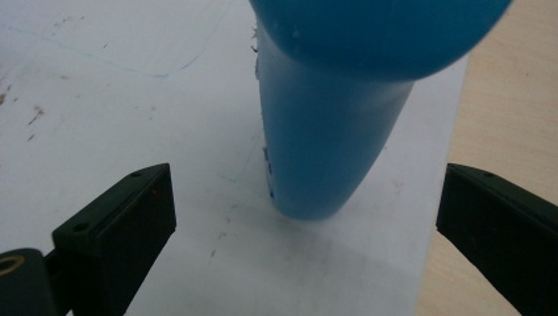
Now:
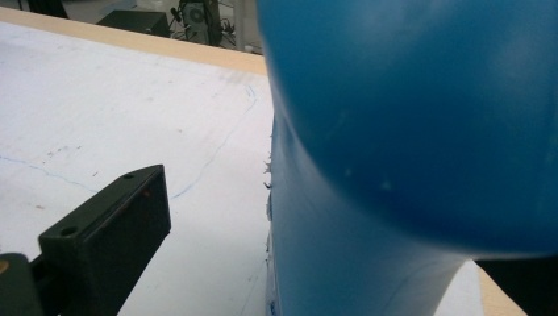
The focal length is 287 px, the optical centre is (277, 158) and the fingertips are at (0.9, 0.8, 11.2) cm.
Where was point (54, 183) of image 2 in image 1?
[70, 55]
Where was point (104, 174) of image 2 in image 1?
[114, 46]
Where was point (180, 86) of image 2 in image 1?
out of view
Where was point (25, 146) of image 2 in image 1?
[31, 17]
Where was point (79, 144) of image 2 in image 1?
[82, 14]
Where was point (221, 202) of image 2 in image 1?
[226, 71]
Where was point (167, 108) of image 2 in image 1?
out of view
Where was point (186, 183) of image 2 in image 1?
[192, 55]
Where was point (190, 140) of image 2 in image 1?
[192, 9]
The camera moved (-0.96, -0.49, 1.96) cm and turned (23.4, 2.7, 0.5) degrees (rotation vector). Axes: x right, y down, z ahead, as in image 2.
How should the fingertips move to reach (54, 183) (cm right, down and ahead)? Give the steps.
Same point in image 1: (70, 55)
Lens distortion: small
With the camera's turn undone = (70, 55) rotated by (-23.4, -2.7, -0.5) degrees = (61, 177)
Parallax in x = 61 - 54 = 7 px, too small to triangulate
Estimated depth: about 21.4 cm
Right of the camera: about -16.9 cm
Down from the camera: about 1.9 cm
Offset = (right, down, depth) - fingertips = (-16.9, 1.9, 21.4) - (0.9, 0.8, 11.2) = (-17.8, 1.1, 10.2) cm
Between the fingers? no
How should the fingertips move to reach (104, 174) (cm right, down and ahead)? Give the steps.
Same point in image 1: (114, 46)
Lens distortion: small
With the camera's turn undone = (114, 46) rotated by (-23.4, -2.7, -0.5) degrees = (107, 169)
Parallax in y = 169 - 174 = -5 px, too small to triangulate
Estimated depth: about 22.2 cm
Right of the camera = (x - centre x) * depth / focal length = (104 - 277) * 22.2 / 287 = -13.4 cm
Down from the camera = (y - centre y) * depth / focal length = (174 - 158) * 22.2 / 287 = 1.2 cm
Offset = (right, down, depth) - fingertips = (-13.4, 1.2, 22.2) - (0.9, 0.8, 11.2) = (-14.3, 0.4, 11.0) cm
Between the fingers? no
